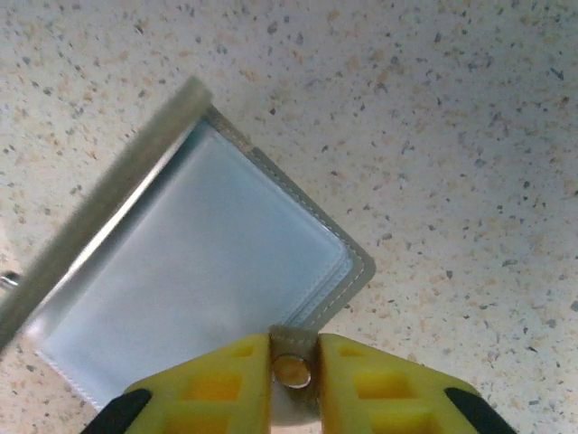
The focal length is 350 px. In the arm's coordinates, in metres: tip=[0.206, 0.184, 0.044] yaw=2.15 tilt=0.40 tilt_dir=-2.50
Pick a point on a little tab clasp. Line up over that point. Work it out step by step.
Little tab clasp: at (291, 369)
Spot straight below the gripper: (295, 352)
Gap right in the image ≈ -0.001 m
Gap up in the image ≈ -0.002 m
Image right, in the arm's axes = (cos(yaw), sin(yaw)) = (cos(2.15), sin(2.15)) = (-0.547, 0.837)
Image up, in the arm's axes = (-sin(yaw), cos(yaw)) = (-0.837, -0.547)
Move = gap right × image right + gap up × image up = -0.001 × (-0.547, 0.837) + (-0.002) × (-0.837, -0.547) = (0.002, 0.000) m
Target = tip + move = (0.206, 0.184) + (0.002, 0.000) = (0.208, 0.184) m
Length of the move = √(0.002² + 0.000²) = 0.002 m
Lined up before the move (within 0.02 m)? 0.002 < 0.02, so yes
